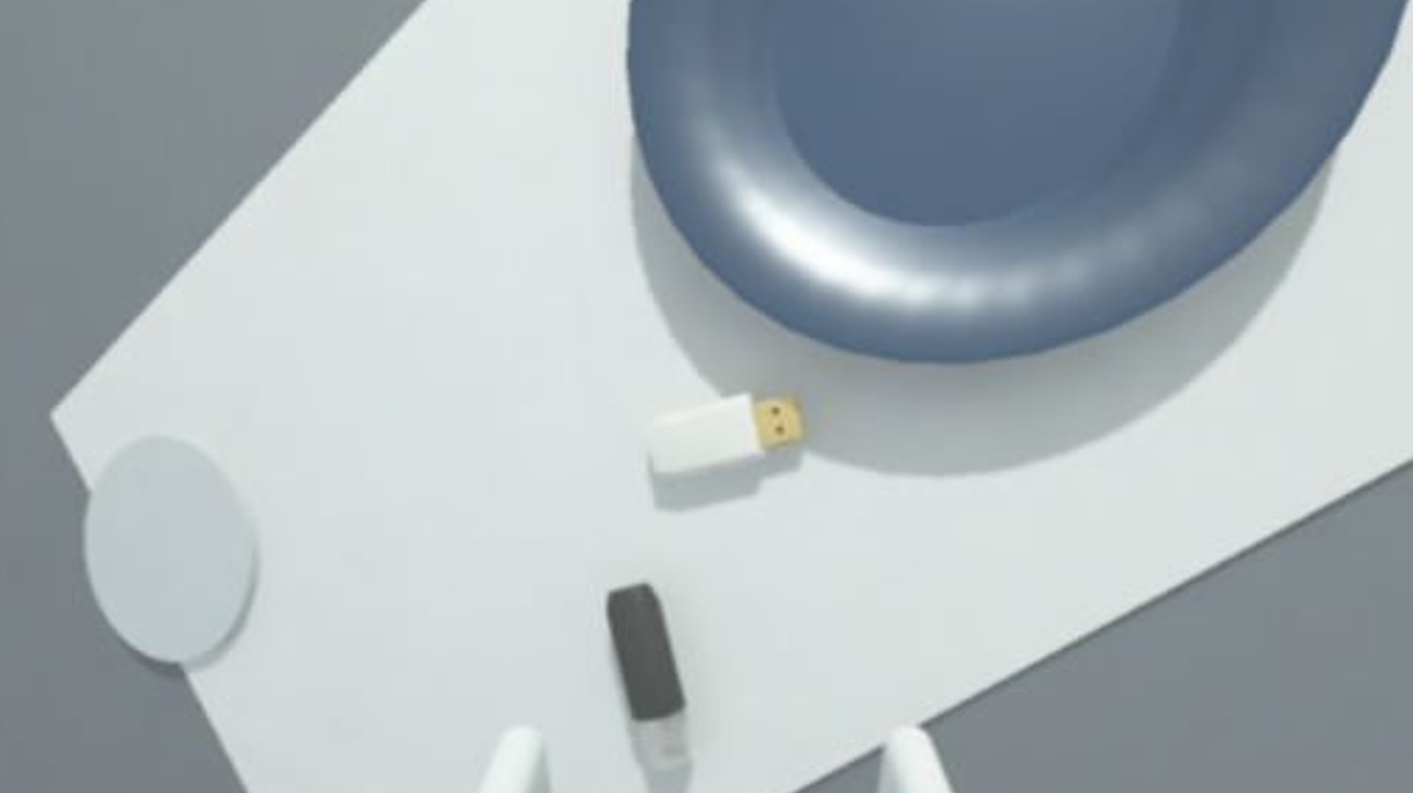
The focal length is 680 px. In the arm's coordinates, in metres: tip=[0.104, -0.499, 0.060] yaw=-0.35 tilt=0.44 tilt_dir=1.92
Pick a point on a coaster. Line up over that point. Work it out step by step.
Coaster: pixel (171, 548)
Going straight down, the gripper lands at: (811, 622)
Offset right in the picture ≈ -0.239 m
Offset up in the picture ≈ 0.012 m
Picture right, in the arm's axes = (cos(yaw), sin(yaw)) = (cos(-0.35), sin(-0.35)) = (0.939, -0.343)
Picture up, in the arm's axes = (-sin(yaw), cos(yaw)) = (0.343, 0.939)
Move = offset right × picture right + offset up × picture up = -0.239 × (0.939, -0.343) + 0.012 × (0.343, 0.939) = (-0.220, 0.093) m
Target = tip + move = (0.104, -0.499) + (-0.220, 0.093) = (-0.116, -0.406) m
Length of the move = √((-0.220)² + 0.093²) = 0.239 m
Lined up to begin with (within 0.02 m)? 0.239 ≥ 0.02, so no
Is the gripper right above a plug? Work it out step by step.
Plug: pixel (649, 674)
Going straight down, the gripper lands at: (811, 622)
Offset right in the picture ≈ -0.044 m
Offset up in the picture ≈ -0.015 m
Picture right, in the arm's axes = (cos(yaw), sin(yaw)) = (cos(-0.35), sin(-0.35)) = (0.939, -0.343)
Picture up, in the arm's axes = (-sin(yaw), cos(yaw)) = (0.343, 0.939)
Move = offset right × picture right + offset up × picture up = -0.044 × (0.939, -0.343) + (-0.015) × (0.343, 0.939) = (-0.046, 0.001) m
Target = tip + move = (0.104, -0.499) + (-0.046, 0.001) = (0.058, -0.498) m
Length of the move = √((-0.046)² + 0.001²) = 0.046 m
Lined up (within 0.02 m)? 0.046 ≥ 0.02, so no
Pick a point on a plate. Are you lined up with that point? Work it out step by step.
Plate: pixel (1017, 12)
Going straight down, the gripper lands at: (811, 622)
Offset right in the picture ≈ 0.049 m
Offset up in the picture ≈ 0.154 m
Picture right, in the arm's axes = (cos(yaw), sin(yaw)) = (cos(-0.35), sin(-0.35)) = (0.939, -0.343)
Picture up, in the arm's axes = (-sin(yaw), cos(yaw)) = (0.343, 0.939)
Move = offset right × picture right + offset up × picture up = 0.049 × (0.939, -0.343) + 0.154 × (0.343, 0.939) = (0.099, 0.128) m
Target = tip + move = (0.104, -0.499) + (0.099, 0.128) = (0.203, -0.371) m
Length of the move = √(0.099² + 0.128²) = 0.162 m
Lined up (within 0.02 m)? 0.162 ≥ 0.02, so no
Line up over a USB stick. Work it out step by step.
USB stick: pixel (721, 434)
Going straight down, the gripper lands at: (811, 622)
Offset right in the picture ≈ -0.025 m
Offset up in the picture ≈ 0.053 m
Picture right, in the arm's axes = (cos(yaw), sin(yaw)) = (cos(-0.35), sin(-0.35)) = (0.939, -0.343)
Picture up, in the arm's axes = (-sin(yaw), cos(yaw)) = (0.343, 0.939)
Move = offset right × picture right + offset up × picture up = -0.025 × (0.939, -0.343) + 0.053 × (0.343, 0.939) = (-0.005, 0.058) m
Target = tip + move = (0.104, -0.499) + (-0.005, 0.058) = (0.099, -0.441) m
Length of the move = √((-0.005)² + 0.058²) = 0.058 m
Lined up to begin with (within 0.02 m)? 0.058 ≥ 0.02, so no
